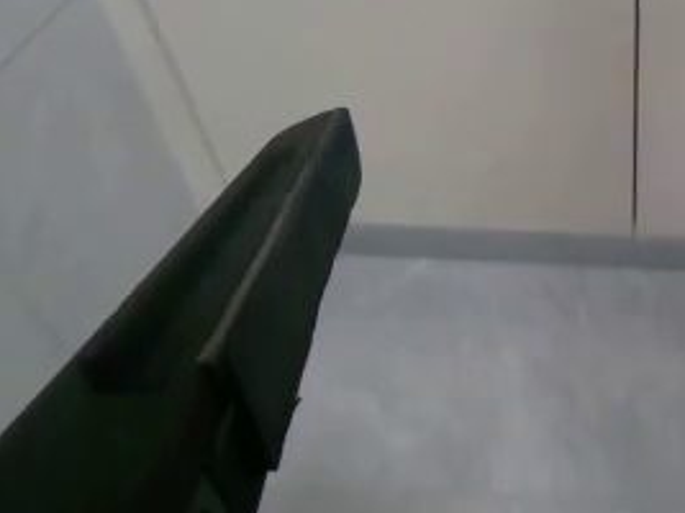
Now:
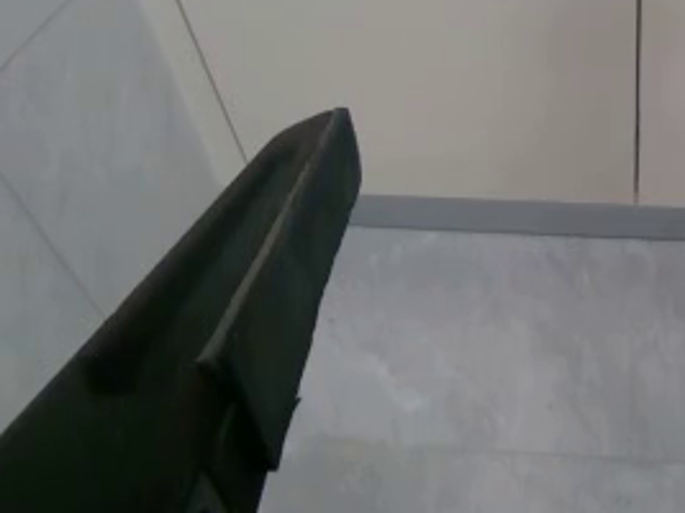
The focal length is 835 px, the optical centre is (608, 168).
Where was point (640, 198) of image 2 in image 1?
[637, 228]
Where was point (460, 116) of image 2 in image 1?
[451, 145]
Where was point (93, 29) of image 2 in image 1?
[64, 60]
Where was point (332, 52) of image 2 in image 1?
[316, 80]
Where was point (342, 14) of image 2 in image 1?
[326, 41]
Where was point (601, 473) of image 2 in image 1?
out of view
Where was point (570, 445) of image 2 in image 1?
[566, 486]
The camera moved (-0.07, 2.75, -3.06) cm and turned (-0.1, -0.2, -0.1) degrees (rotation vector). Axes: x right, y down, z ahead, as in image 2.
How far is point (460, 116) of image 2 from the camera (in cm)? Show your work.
Same point in image 1: (451, 145)
Lens distortion: small
Corrected for the turn = (451, 145) rotated by (0.1, 0.2, 0.1) degrees = (454, 143)
Disparity in y = 143 - 116 = 27 px
Pixels from centre = 143 - 168 = -25 px
Depth = (focal length * move down - pixels from centre * move ahead) / disparity = (835 * 2.75 - (-25) * (-3.06)) / 27 = (2296.25 - 76.5) / 27 = 2219.75 / 27 = 82.2 cm
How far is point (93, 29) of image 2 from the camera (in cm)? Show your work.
Same point in image 1: (64, 60)
Lens distortion: too large to triangulate
Depth ≈ 66.4 cm
